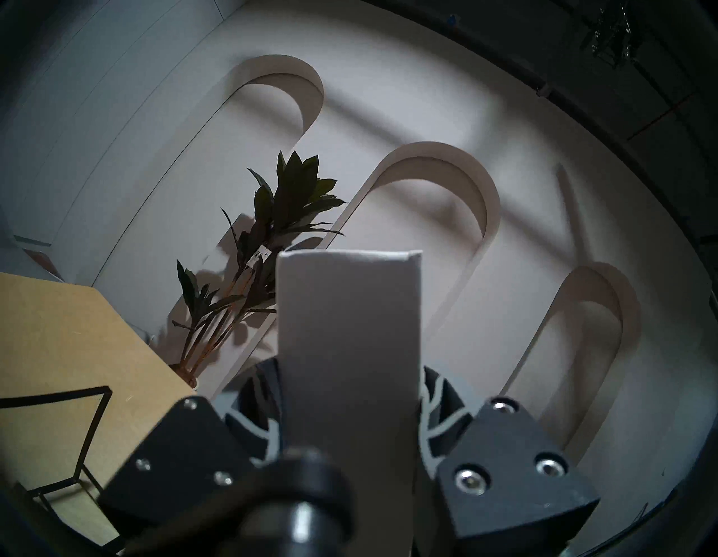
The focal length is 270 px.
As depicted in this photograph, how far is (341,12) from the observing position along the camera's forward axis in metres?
1.731

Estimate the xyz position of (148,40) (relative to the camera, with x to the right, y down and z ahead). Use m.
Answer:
(-1.321, -1.529, 1.312)

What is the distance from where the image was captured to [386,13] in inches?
68.12

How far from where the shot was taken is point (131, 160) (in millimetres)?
1614

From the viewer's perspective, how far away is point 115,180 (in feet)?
5.262

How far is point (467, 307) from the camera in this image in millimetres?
1473

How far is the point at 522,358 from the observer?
63.49 inches

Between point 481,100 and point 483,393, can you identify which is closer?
point 483,393

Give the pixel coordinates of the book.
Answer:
(350, 349)

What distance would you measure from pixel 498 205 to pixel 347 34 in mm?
1589

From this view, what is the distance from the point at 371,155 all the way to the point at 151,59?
1660 mm

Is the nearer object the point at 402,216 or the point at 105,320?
the point at 105,320

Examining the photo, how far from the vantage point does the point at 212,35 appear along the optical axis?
1.712m

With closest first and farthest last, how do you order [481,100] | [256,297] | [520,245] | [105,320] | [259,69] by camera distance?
[105,320] < [256,297] < [520,245] < [481,100] < [259,69]

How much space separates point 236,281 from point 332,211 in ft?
2.127

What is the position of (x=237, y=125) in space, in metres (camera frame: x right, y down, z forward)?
(-0.815, -1.074, 1.821)

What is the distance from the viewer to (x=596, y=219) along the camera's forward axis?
1518 millimetres

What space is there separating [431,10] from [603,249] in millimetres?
2079
